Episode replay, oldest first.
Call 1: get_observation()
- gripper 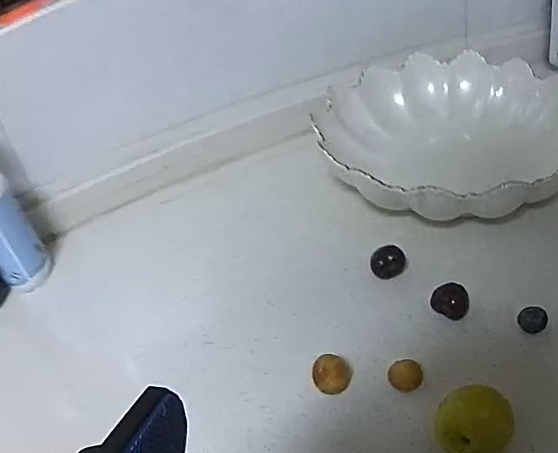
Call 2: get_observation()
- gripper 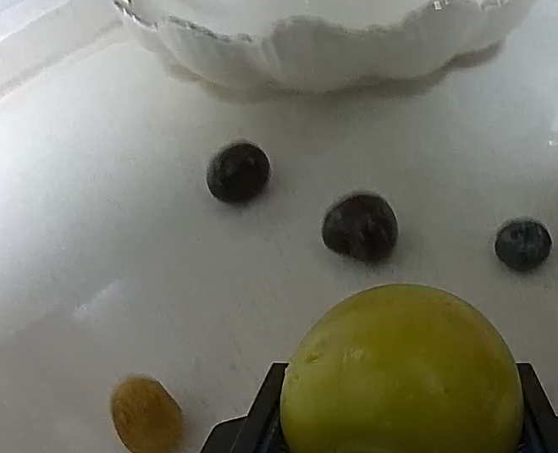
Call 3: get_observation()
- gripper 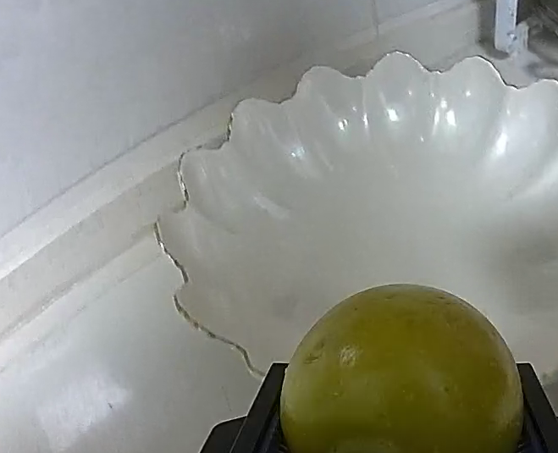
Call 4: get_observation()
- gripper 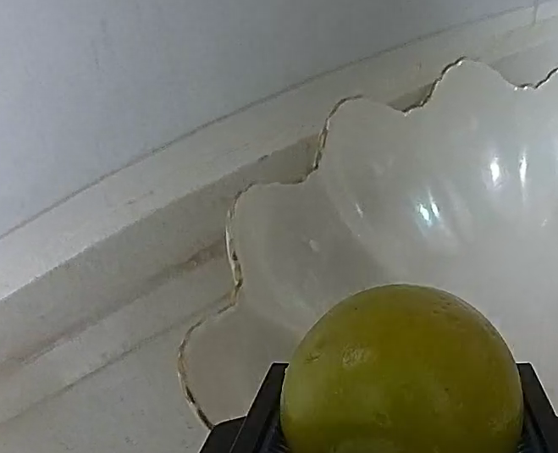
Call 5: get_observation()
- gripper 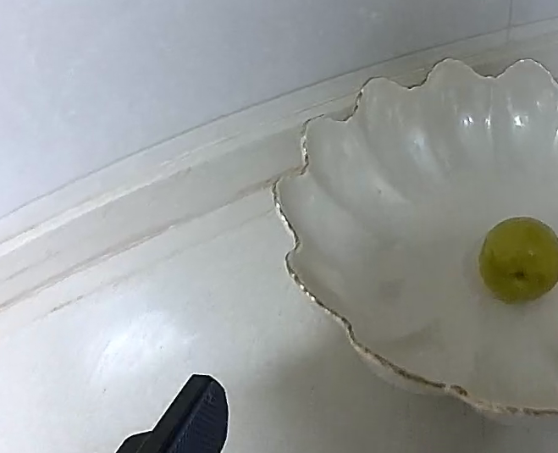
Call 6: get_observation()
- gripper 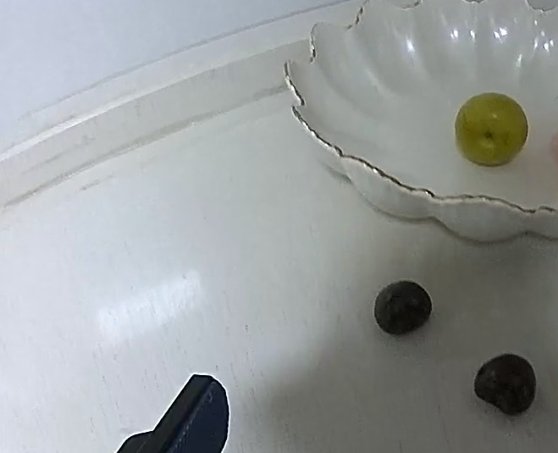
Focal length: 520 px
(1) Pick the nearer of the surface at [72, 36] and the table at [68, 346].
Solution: That's the table at [68, 346].
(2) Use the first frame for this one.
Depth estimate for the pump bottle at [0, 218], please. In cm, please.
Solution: The camera is 47.6cm from the pump bottle at [0, 218].
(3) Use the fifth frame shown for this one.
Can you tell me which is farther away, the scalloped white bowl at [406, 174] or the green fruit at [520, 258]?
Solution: The scalloped white bowl is the farther one.
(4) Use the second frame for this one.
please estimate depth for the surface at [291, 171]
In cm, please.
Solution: Close to 24.9cm.
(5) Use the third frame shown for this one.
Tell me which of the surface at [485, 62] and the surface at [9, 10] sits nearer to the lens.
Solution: The surface at [9, 10] is the nearer one.
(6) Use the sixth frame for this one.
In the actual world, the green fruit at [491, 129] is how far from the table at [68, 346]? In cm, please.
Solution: 29.9cm or so.
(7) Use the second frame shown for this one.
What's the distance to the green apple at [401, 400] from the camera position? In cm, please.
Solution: Roughly 8.0cm.
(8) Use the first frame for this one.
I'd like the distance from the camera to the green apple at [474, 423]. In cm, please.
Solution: Somewhere near 26.5cm.
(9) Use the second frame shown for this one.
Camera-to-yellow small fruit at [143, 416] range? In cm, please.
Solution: Approximately 15.8cm.
